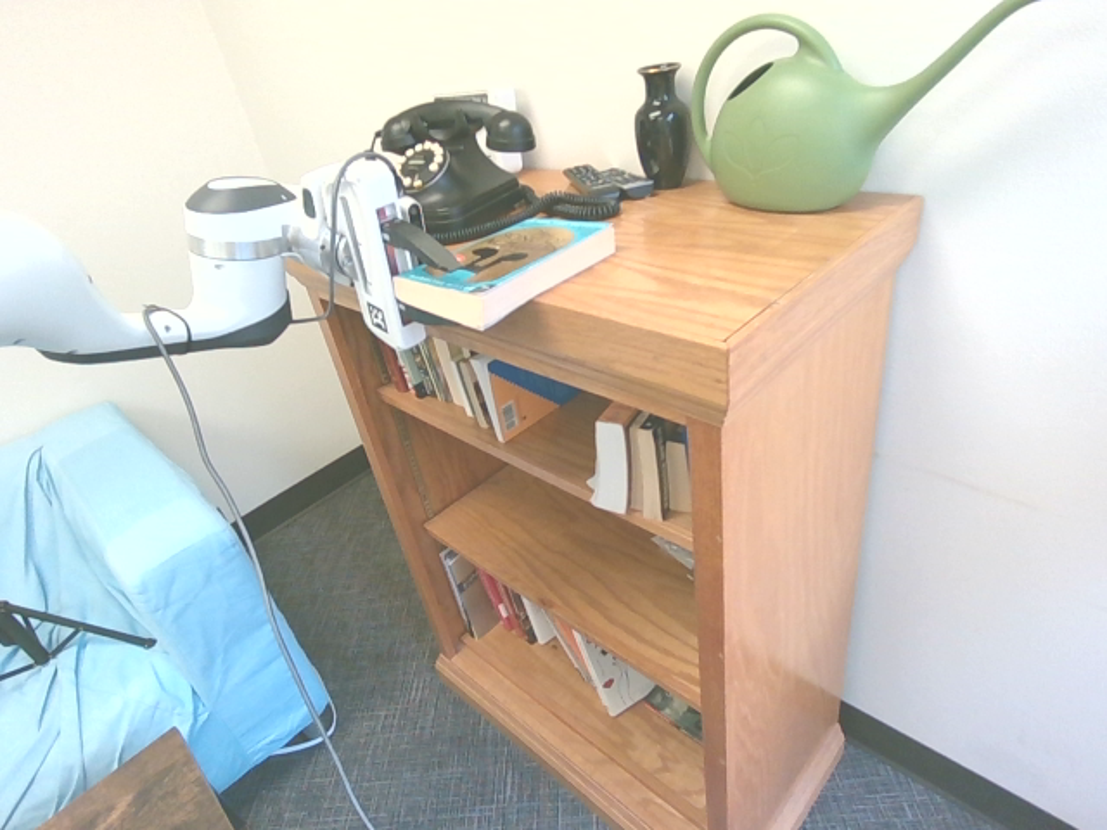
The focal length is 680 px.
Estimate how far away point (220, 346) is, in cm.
72.6
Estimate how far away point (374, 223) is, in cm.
65.7
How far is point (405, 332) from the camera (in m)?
0.738
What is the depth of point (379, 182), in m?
0.643
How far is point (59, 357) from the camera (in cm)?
60.1
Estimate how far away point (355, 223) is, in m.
0.678
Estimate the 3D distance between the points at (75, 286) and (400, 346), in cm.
29.6
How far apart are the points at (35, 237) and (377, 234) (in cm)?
27.3
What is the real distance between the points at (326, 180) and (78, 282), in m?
0.231
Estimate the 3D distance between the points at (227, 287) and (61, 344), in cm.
17.0
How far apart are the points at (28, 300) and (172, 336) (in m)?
0.145
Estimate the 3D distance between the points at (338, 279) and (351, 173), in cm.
13.8
